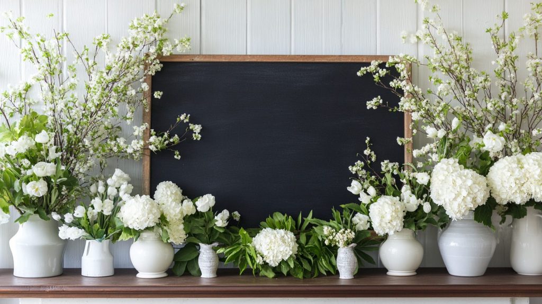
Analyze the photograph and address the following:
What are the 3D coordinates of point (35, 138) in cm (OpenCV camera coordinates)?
(-82, -5, 168)

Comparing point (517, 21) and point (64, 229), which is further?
point (517, 21)

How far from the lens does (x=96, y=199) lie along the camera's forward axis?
5.61 ft

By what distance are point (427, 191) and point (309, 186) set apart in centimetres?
46

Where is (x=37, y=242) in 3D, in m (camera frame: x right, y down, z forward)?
(-0.85, 0.33, 1.74)

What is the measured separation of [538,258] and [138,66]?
1.68 metres

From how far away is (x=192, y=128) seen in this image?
1.92m

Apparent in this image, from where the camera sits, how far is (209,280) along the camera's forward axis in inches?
66.0

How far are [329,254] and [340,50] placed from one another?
848 millimetres

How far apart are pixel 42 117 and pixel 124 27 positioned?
0.50 m

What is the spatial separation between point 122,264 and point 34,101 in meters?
0.74

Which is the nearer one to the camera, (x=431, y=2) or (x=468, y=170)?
(x=468, y=170)

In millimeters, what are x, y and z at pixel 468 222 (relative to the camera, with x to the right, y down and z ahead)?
(722, 256, 1748)

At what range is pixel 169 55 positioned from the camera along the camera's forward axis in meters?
1.93

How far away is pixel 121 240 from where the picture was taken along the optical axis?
194 centimetres

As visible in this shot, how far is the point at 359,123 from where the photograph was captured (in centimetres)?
196

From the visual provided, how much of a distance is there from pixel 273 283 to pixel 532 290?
2.83ft

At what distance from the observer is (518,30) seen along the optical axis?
2.02 metres

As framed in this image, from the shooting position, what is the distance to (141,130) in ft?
6.15

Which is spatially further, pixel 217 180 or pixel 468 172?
pixel 217 180

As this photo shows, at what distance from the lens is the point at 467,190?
5.30 ft
